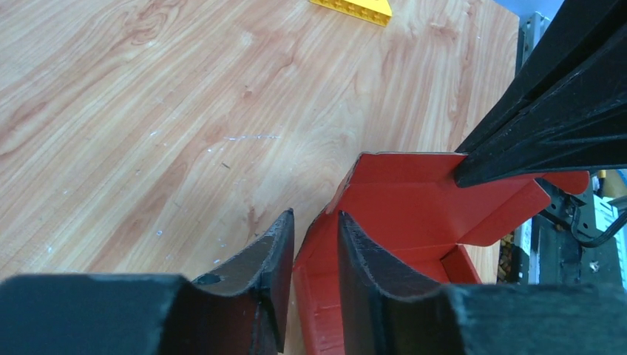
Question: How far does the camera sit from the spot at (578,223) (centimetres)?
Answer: 32.1 cm.

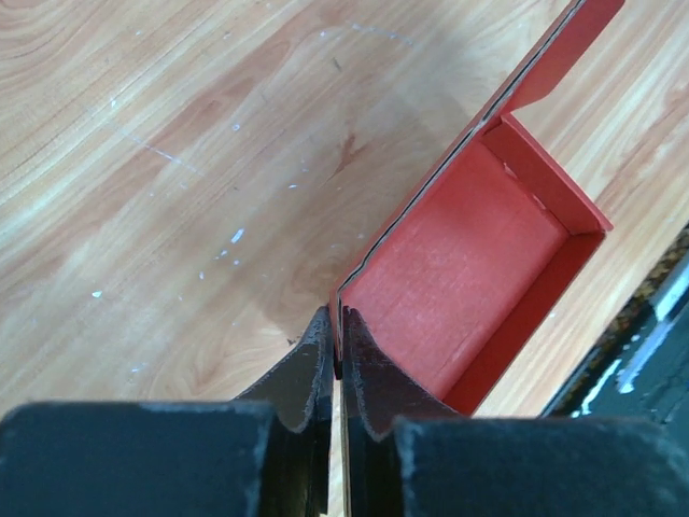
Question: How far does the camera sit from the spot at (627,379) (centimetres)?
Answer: 31.9 cm.

